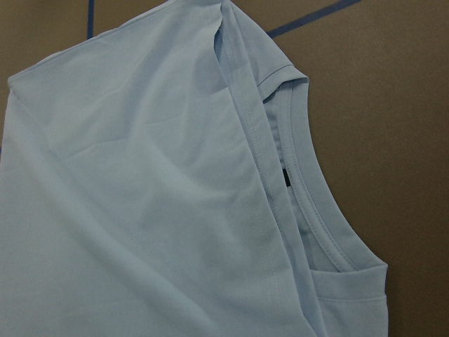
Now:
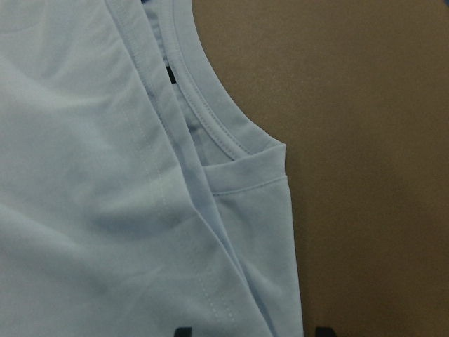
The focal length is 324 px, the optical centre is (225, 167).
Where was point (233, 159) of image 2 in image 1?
[338, 269]
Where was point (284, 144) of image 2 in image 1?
[386, 265]
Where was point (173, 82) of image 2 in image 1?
[288, 185]
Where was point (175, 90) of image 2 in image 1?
[290, 194]
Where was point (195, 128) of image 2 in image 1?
[305, 232]
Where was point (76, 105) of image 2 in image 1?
[209, 196]
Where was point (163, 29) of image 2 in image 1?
[282, 133]
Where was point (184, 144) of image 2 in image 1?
[295, 247]
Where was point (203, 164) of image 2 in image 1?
[311, 268]
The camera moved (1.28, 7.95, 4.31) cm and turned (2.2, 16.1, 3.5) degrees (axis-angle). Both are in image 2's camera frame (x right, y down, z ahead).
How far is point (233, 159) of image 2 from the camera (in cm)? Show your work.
Same point in image 1: (338, 269)
Lens distortion: small
Without the rotation = (338, 269) rotated by (-2.2, -16.1, -3.5) degrees = (249, 273)
Disparity in y = 273 - 159 = 114 px
Pixels from centre = 273 - 167 = 106 px
Depth = (focal length * move down - pixels from centre * move ahead) / disparity = (324 * 7.95 - 106 * 4.31) / 114 = (2575.8 - 456.86) / 114 = 2118.94 / 114 = 18.6 cm
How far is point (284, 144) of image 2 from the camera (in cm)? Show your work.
Same point in image 1: (386, 265)
Lens distortion: small
Without the rotation = (386, 265) rotated by (-2.2, -16.1, -3.5) degrees = (291, 262)
Disparity in y = 262 - 144 = 118 px
Pixels from centre = 262 - 167 = 95 px
Depth = (focal length * move down - pixels from centre * move ahead) / disparity = (324 * 7.95 - 95 * 4.31) / 118 = (2575.8 - 409.45) / 118 = 2166.35 / 118 = 18.4 cm
